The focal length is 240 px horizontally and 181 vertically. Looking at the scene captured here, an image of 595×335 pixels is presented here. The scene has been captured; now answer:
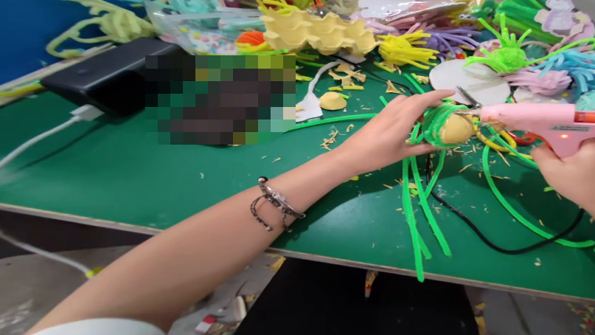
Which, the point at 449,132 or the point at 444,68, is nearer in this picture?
the point at 449,132

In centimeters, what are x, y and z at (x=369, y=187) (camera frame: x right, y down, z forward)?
(7.4, 3.1, 26.2)

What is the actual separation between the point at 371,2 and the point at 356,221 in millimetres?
496

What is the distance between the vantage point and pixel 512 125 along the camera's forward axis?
5.84 inches

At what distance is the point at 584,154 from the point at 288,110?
418 mm

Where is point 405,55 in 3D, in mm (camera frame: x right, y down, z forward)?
(159, -241, 340)

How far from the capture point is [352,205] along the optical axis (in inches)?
10.11

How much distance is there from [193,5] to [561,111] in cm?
54.2

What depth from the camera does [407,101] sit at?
0.622 feet

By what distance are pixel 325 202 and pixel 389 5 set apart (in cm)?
45.9

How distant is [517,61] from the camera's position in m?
0.265

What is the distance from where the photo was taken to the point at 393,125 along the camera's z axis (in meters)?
0.197

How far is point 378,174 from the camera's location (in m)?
0.269

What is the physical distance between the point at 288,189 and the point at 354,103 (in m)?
0.199

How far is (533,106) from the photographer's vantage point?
0.130 meters

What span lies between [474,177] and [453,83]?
0.215 meters

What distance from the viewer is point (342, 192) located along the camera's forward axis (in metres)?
0.268

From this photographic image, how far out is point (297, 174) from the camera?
23.7 centimetres

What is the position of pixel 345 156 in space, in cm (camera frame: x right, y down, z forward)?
(4.1, -1.2, 22.5)
